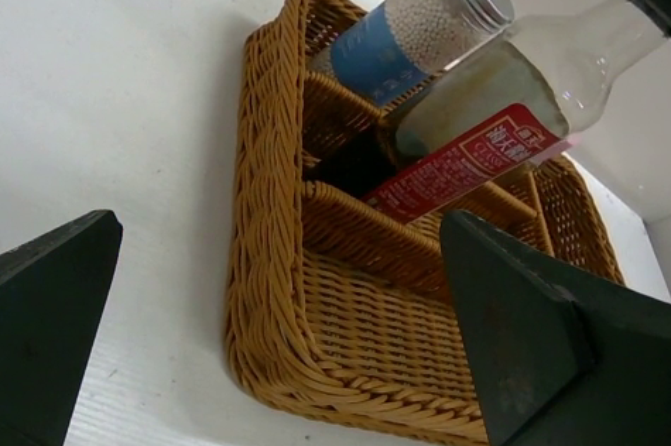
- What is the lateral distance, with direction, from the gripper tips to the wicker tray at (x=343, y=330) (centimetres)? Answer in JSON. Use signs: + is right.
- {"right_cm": 3.4}
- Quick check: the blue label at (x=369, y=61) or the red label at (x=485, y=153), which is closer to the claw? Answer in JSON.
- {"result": "red label"}
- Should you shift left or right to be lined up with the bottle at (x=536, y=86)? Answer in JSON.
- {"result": "right"}
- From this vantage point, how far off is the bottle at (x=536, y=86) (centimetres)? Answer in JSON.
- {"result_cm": 26.6}
